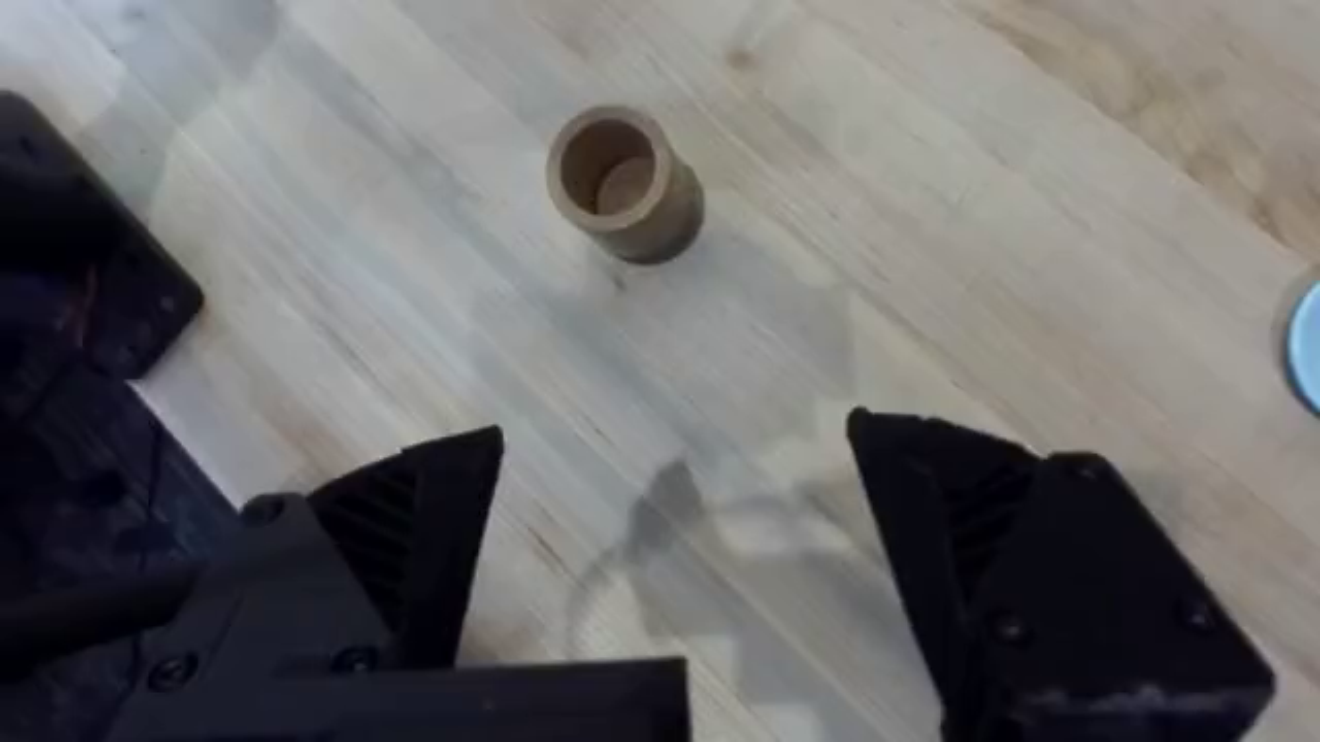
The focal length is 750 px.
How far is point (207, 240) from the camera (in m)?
0.438
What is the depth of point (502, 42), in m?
0.413
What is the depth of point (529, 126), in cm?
40.6
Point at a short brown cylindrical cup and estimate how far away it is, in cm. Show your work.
Position in the image: (621, 186)
Edges: (572, 120), (674, 254)
Size in the image = sqrt((674 - 572)^2 + (254 - 120)^2) = 168 px
Actual size: about 8.1 cm
Distance = focal length * actual size / size in the image = 750 * 8.1 / 168 = 36.2 cm
